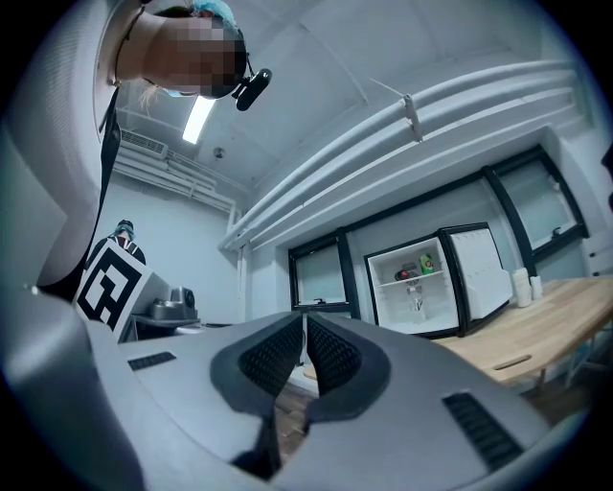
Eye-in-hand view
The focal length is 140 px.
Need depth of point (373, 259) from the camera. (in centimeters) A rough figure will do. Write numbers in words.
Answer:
Seventy-five centimetres.
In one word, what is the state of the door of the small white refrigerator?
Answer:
Open
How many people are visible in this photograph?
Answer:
Two people are visible in the photograph.
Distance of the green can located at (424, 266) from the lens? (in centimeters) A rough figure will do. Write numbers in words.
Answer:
Sixty-two centimetres.
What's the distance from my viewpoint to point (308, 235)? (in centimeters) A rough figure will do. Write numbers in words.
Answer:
One hundred eighty-one centimetres.
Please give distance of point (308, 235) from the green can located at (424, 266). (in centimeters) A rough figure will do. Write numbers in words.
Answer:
One hundred thirty-four centimetres.
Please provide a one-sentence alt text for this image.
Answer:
A fisheye view from a gripper shows a white-walled room with a wooden table, a small refrigerator, and overhead pipes.
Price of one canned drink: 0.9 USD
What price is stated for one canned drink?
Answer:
0.9 USD
